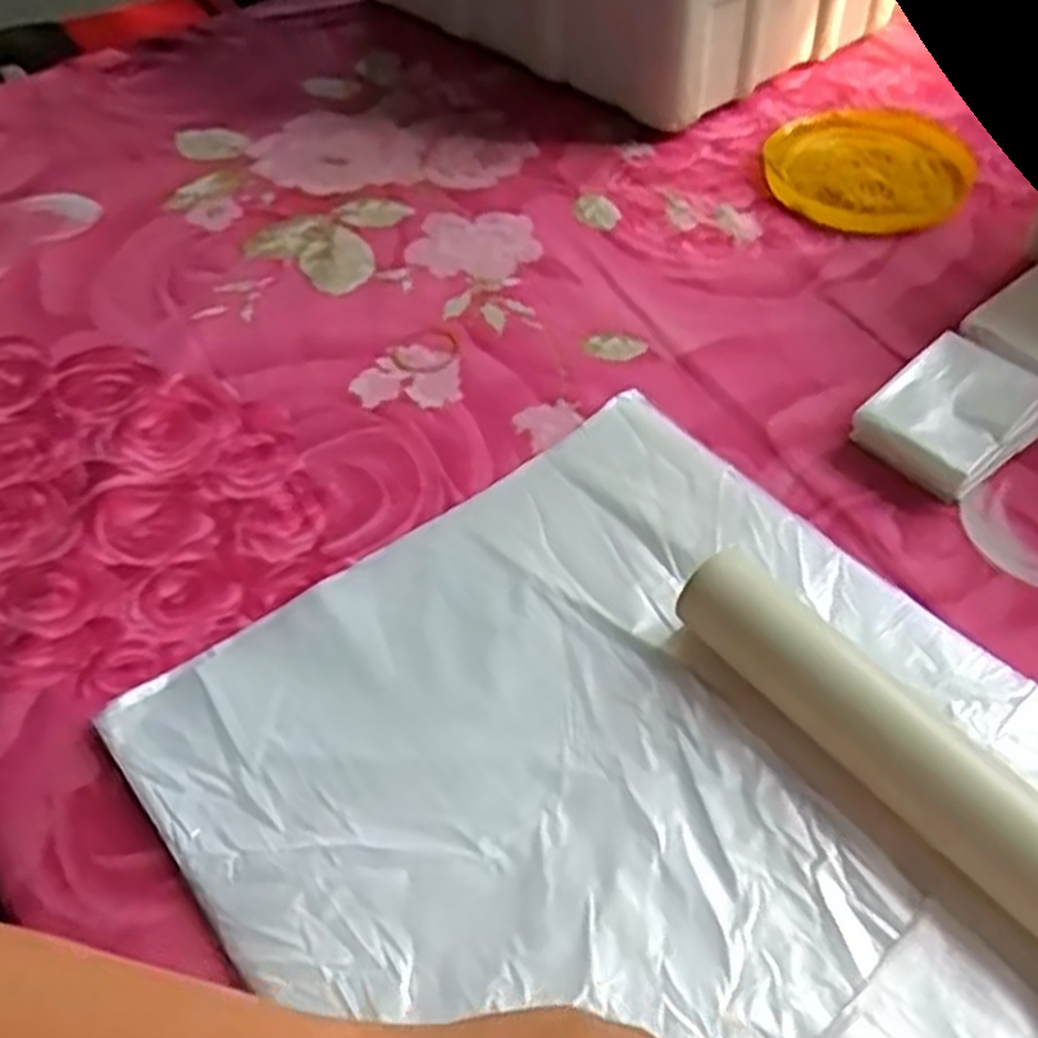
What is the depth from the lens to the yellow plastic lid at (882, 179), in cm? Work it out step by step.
Edges: (762, 168), (977, 168)
Actual size parallel to the image plane ≈ 14.7 cm
Apparent size = 977 − 762 = 215 px
Focal length ≈ 1010 px
Distance from the camera = focal length × actual size / apparent size = 1010 × 14.7 / 215 = 69.1 cm
